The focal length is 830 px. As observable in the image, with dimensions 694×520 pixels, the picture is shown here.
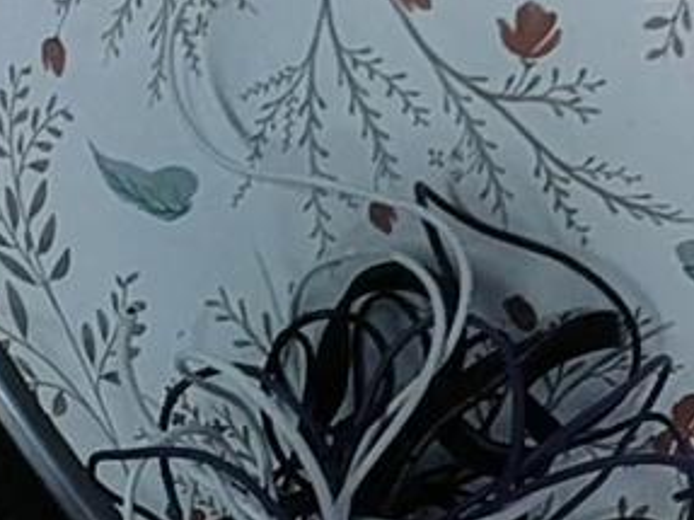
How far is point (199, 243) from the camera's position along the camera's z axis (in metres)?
0.186

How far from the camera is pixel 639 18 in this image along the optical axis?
0.504ft

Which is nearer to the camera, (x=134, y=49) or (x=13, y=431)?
(x=134, y=49)

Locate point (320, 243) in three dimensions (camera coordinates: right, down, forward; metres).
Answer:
(-0.006, -0.004, 0.180)

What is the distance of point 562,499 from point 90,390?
0.393ft

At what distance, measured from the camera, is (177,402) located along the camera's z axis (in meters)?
0.199

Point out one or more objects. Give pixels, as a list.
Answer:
- cables [380,497]

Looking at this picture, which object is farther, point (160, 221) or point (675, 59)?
point (160, 221)

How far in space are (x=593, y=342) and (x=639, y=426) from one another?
25 mm

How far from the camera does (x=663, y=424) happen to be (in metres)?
0.176

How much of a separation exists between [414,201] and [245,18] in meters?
0.053

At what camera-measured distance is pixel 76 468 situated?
8.40 inches

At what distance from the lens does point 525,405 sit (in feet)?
0.579

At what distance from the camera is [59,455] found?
0.698 feet

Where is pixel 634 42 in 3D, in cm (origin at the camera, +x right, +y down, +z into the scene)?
(5.7, -4.4, 15.5)

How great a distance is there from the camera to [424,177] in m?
0.172

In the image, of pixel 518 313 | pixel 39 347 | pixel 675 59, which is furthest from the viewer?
pixel 39 347

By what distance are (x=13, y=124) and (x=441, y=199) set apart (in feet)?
0.341
